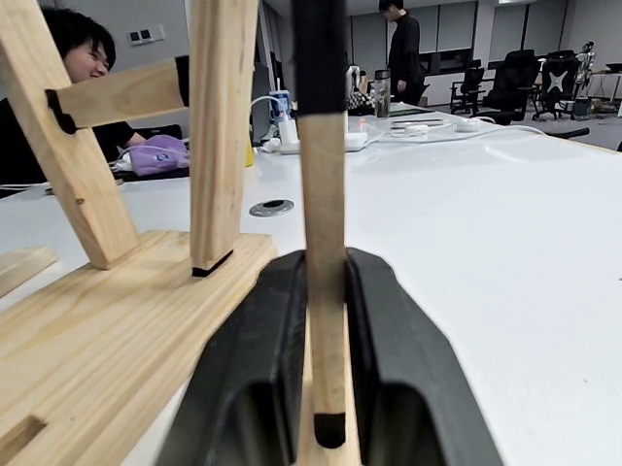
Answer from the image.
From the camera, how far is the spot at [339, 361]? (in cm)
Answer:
Along the camera's viewing axis, the spot at [339, 361] is 10.1 centimetres out.
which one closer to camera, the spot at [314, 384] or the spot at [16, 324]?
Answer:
Of the spot at [16, 324] and the spot at [314, 384], the one nearer the lens is the spot at [314, 384].
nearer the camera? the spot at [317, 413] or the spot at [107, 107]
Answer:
Between the spot at [317, 413] and the spot at [107, 107], the lens is nearest to the spot at [317, 413].
